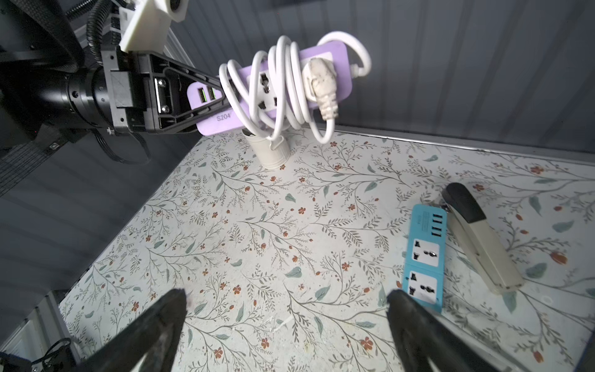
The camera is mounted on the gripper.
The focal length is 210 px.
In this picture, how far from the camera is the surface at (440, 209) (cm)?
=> about 34.7 centimeters
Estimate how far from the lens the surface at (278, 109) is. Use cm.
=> about 18.9 centimeters
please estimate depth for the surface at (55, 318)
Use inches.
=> about 20.6 inches
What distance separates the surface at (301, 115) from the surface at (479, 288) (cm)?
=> about 34.8 centimeters
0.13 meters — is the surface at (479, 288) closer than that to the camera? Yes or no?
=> no
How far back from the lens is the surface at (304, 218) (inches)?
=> about 18.0 inches
